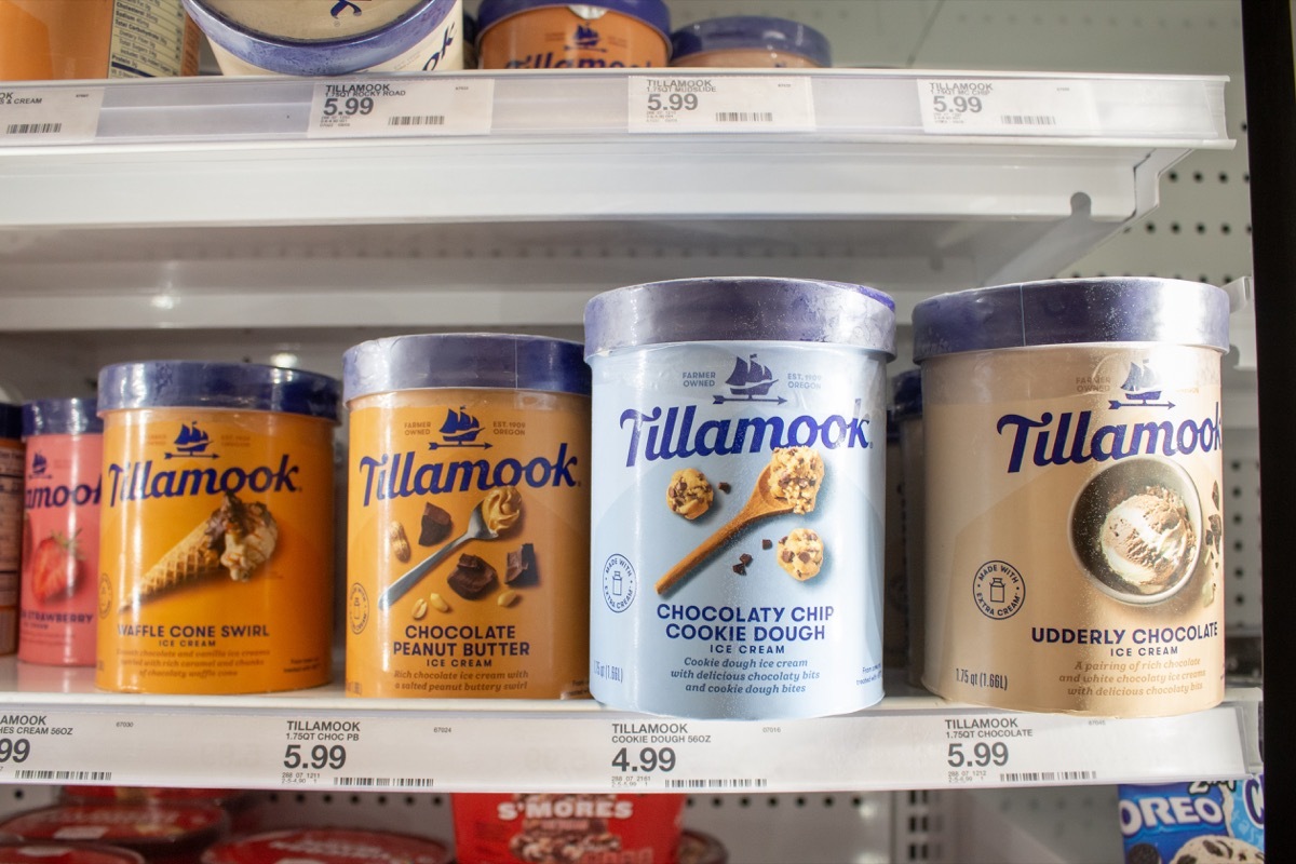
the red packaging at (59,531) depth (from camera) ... 24.3 inches
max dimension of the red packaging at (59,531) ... 5.5 inches
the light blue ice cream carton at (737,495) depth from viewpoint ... 18.2 inches
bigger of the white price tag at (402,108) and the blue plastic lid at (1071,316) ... the blue plastic lid
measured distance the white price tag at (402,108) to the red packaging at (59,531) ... 11.7 inches
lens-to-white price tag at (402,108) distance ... 20.3 inches
